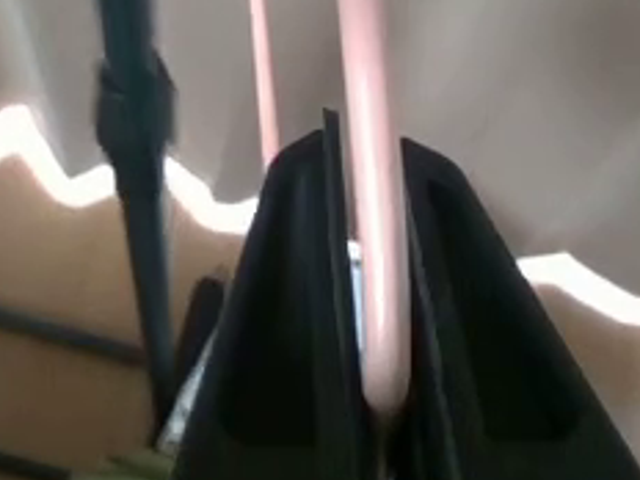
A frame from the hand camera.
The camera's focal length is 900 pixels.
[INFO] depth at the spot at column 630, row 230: 103.4 cm
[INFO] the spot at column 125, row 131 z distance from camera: 31.5 cm
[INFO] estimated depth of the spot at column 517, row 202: 103.4 cm
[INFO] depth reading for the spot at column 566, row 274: 113.0 cm
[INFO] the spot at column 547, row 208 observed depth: 104.0 cm
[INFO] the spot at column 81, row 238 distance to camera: 107.6 cm
